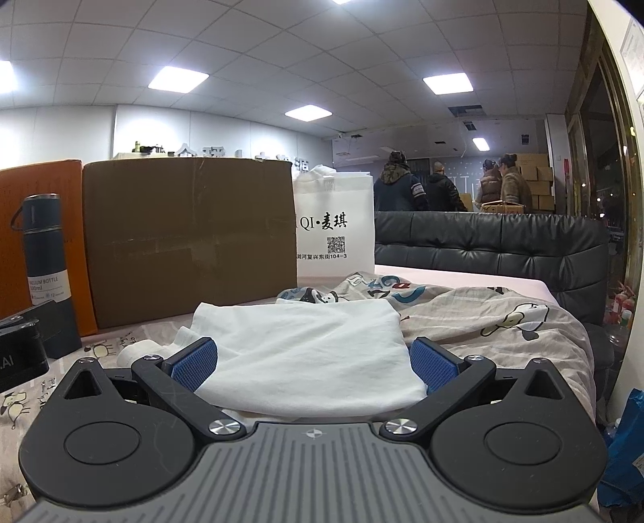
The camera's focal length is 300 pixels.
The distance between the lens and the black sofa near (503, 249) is 1.3 m.
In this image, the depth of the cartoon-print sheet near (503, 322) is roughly 0.3 m.
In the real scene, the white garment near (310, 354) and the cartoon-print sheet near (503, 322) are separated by 0.2 m, point to point.
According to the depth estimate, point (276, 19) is 1.9 m from the camera.
